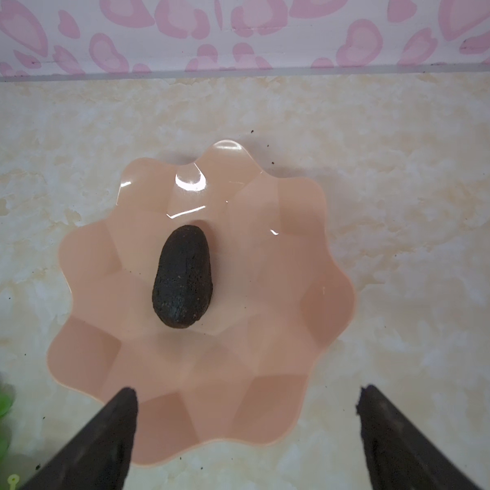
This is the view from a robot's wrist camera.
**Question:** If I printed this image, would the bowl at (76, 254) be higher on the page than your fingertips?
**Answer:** Yes.

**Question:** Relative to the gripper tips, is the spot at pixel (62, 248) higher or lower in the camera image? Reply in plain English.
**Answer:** In the camera image, the spot at pixel (62, 248) appears higher than the gripper tips.

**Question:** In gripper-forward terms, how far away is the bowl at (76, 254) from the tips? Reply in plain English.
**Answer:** That'd be 16.0 cm.

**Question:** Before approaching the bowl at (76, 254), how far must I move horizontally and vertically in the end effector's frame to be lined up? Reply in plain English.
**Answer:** Go 15.1 cm left and 3.4 cm down.

